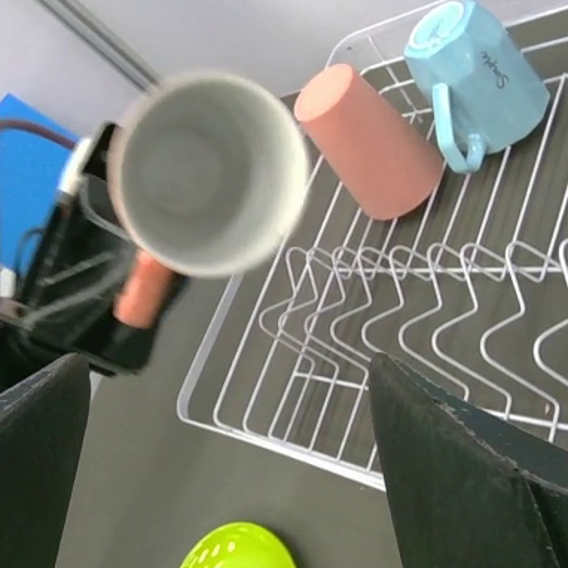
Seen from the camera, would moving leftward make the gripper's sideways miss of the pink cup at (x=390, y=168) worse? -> yes
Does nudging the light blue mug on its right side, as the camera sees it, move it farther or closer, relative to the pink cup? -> closer
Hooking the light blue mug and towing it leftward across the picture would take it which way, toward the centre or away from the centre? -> toward the centre
